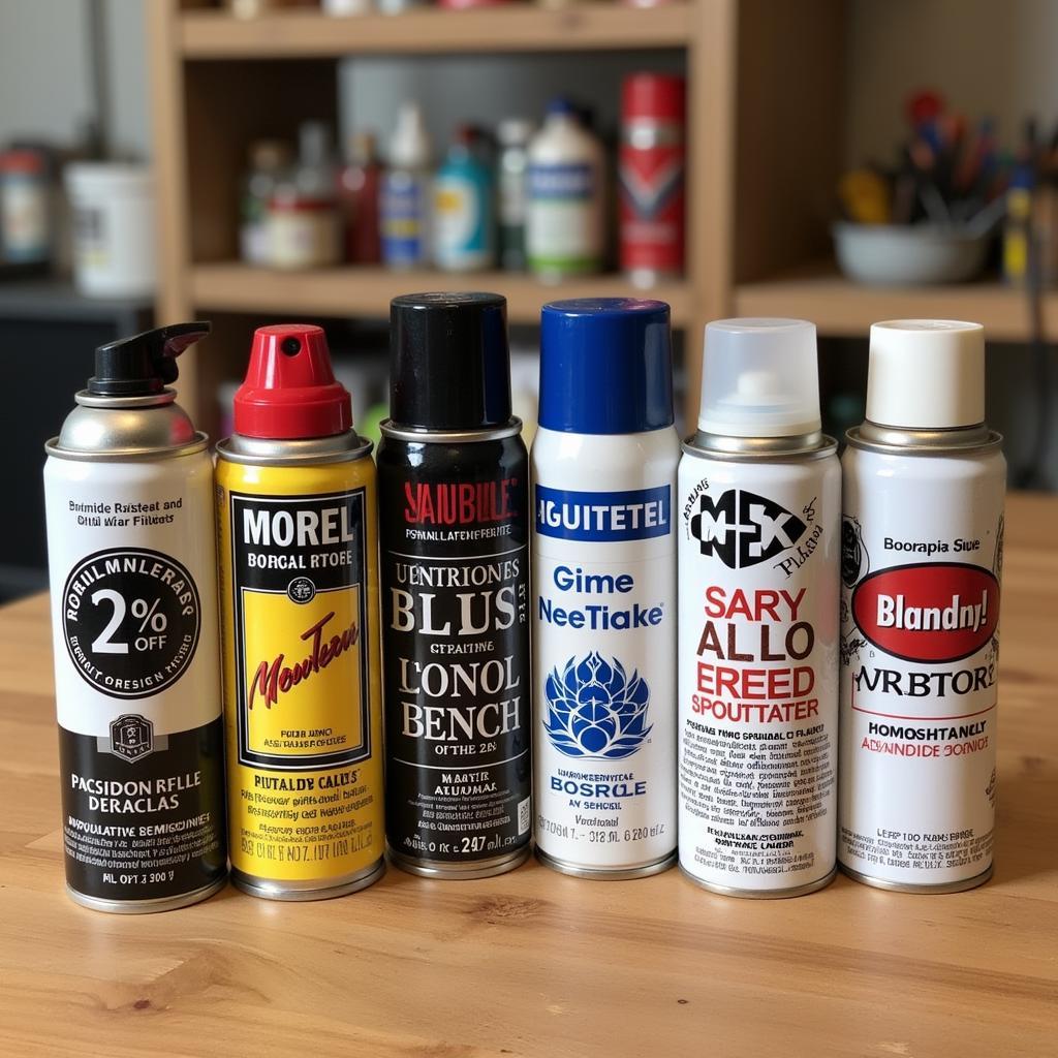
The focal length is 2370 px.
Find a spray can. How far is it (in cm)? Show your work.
Position in the image: (137, 635)
Endpoints: (129, 340), (146, 907)
Size in pixels = √((146 − 129)² + (907 − 340)²) = 567 px
Real size ≈ 19.8 cm
Depth = focal length × real size / size in pixels = 2370 × 19.8 / 567 = 82.8 cm
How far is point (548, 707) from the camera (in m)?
0.86
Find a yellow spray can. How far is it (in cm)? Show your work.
Position in the image: (298, 628)
Endpoints: (289, 328), (306, 899)
Size in pixels = √((306 − 289)² + (899 − 328)²) = 571 px
Real size ≈ 20.1 cm
Depth = focal length × real size / size in pixels = 2370 × 20.1 / 571 = 83.4 cm
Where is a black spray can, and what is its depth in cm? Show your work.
Position in the image: (454, 590)
Endpoints: (449, 294), (458, 874)
Size in pixels = √((458 − 449)² + (874 − 294)²) = 580 px
Real size ≈ 20.7 cm
Depth = focal length × real size / size in pixels = 2370 × 20.7 / 580 = 84.6 cm
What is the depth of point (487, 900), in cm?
85.3
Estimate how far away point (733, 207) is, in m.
1.82
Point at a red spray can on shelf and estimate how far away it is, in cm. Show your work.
Position in the image: (653, 177)
Endpoints: (651, 284), (653, 73)
Size in pixels = √((653 − 651)² + (284 − 73)²) = 211 px
Real size ≈ 16.9 cm
Depth = focal length × real size / size in pixels = 2370 × 16.9 / 211 = 189.8 cm
